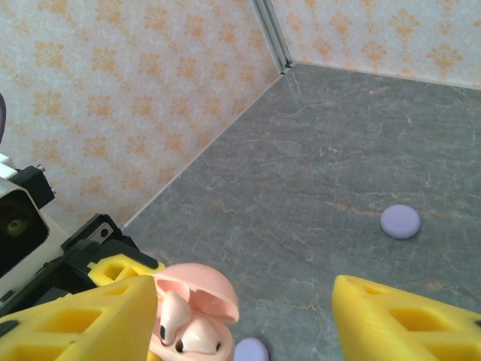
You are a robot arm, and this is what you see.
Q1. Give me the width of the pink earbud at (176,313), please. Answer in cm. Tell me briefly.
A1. Something like 1.2 centimetres.

